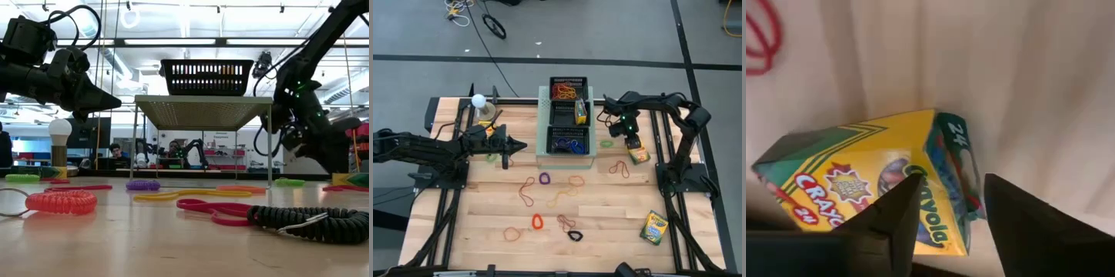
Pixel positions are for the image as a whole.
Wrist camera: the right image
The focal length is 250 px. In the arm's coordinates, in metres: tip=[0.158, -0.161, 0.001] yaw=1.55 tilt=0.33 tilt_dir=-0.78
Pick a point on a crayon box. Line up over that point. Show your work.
Crayon box: at (874, 189)
Spot straight below the gripper: (957, 182)
Gap right in the picture ~ -0.033 m
Gap up in the picture ~ 0.000 m
Picture right, in the arm's axes = (cos(yaw), sin(yaw)) = (cos(1.55), sin(1.55)) = (0.021, 1.000)
Picture up, in the arm's axes = (-sin(yaw), cos(yaw)) = (-1.000, 0.021)
Move = gap right * picture right + gap up * picture up = -0.033 * (0.021, 1.000) + 0.000 * (-1.000, 0.021) = (-0.001, -0.033) m
Goal = tip + move = (0.158, -0.161) + (-0.001, -0.033) = (0.157, -0.194) m
Distance to move = sqrt((-0.001)**2 + (-0.033)**2) = 0.033 m
Lined up before moving (within 0.02 m)? 0.033 >= 0.02, so no
